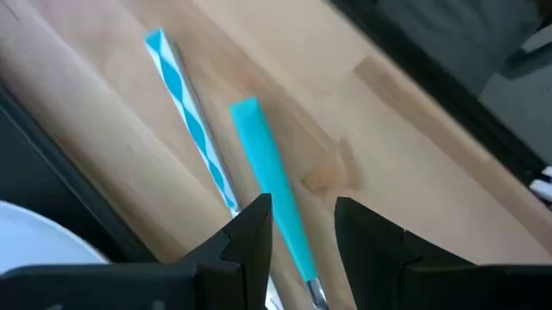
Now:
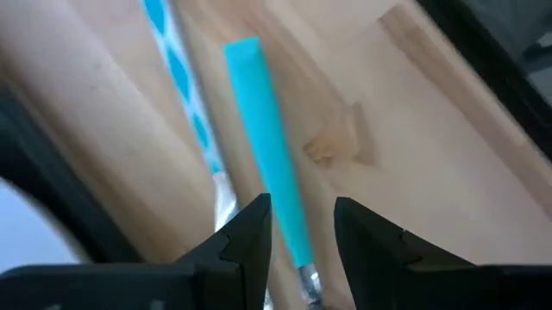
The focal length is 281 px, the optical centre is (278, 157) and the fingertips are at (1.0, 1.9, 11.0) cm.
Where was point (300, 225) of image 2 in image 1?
[304, 246]
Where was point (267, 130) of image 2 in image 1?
[270, 170]
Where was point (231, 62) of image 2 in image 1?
[237, 118]
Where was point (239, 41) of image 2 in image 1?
[242, 101]
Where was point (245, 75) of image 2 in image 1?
[249, 127]
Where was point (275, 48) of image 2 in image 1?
[271, 102]
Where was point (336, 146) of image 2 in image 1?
[329, 177]
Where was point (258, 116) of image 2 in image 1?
[262, 159]
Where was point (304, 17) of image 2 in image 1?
[293, 74]
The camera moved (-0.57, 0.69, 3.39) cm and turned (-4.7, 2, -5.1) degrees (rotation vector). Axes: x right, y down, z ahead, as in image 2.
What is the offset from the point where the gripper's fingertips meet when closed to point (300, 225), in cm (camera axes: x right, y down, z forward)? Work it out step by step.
Same point in image 1: (304, 246)
Lens distortion: small
Corrected for the turn = (304, 246) rotated by (4.7, -2, 5.1) degrees = (287, 223)
Disparity in x = 287 - 300 = -13 px
Pixels from centre = 287 - 278 = 9 px
Depth = (focal length * move right - pixels from centre * move ahead) / disparity = (281 * (-0.57) - 9 * 3.39) / (-13) = (-160.17 - 30.51) / (-13) = -190.68 / (-13) = 14.7 cm
Right of the camera = (x - centre x) * depth / focal length = (300 - 278) * 14.7 / 281 = 1.2 cm
Down from the camera = (y - centre y) * depth / focal length = (225 - 157) * 14.7 / 281 = 3.6 cm
Offset = (right, down, depth) - fingertips = (1.2, 3.6, 14.7) - (1.0, 1.9, 11.0) = (0.2, 1.7, 3.7) cm
Would closing now pinch that exact spot? no
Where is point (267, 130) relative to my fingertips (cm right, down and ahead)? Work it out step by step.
Same point in image 1: (270, 170)
Lens distortion: small
Corrected for the turn = (270, 170) rotated by (4.7, -2, 5.1) degrees = (260, 146)
Disparity in y = 146 - 130 = 16 px
Pixels from centre = 146 - 157 = -11 px
Depth = (focal length * move down - pixels from centre * move ahead) / disparity = (281 * 0.69 - (-11) * 3.39) / 16 = (193.89 - (-37.29)) / 16 = 231.18 / 16 = 14.4 cm
Right of the camera = (x - centre x) * depth / focal length = (267 - 278) * 14.4 / 281 = -0.6 cm
Down from the camera = (y - centre y) * depth / focal length = (130 - 157) * 14.4 / 281 = -1.4 cm
Offset = (right, down, depth) - fingertips = (-0.6, -1.4, 14.4) - (1.0, 1.9, 11.0) = (-1.6, -3.3, 3.4) cm
Would closing now pinch that exact spot? no
